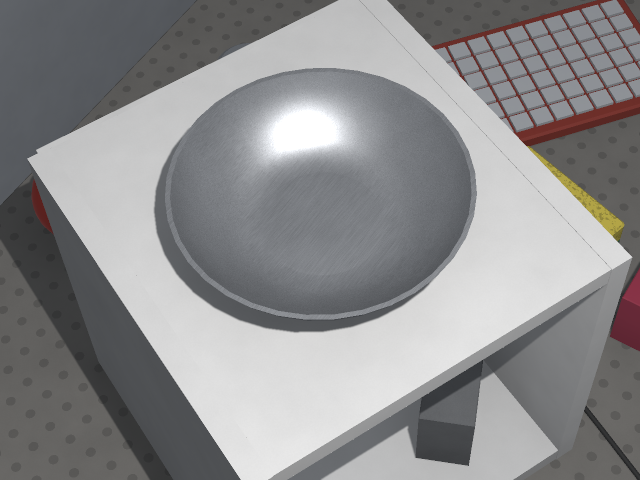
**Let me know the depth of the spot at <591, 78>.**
1.151 m.

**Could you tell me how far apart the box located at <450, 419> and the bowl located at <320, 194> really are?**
0.212 m.

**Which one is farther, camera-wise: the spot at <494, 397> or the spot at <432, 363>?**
The spot at <494, 397>.

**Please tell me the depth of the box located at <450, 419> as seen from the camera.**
0.898 m.

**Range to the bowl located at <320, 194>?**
0.781 m.

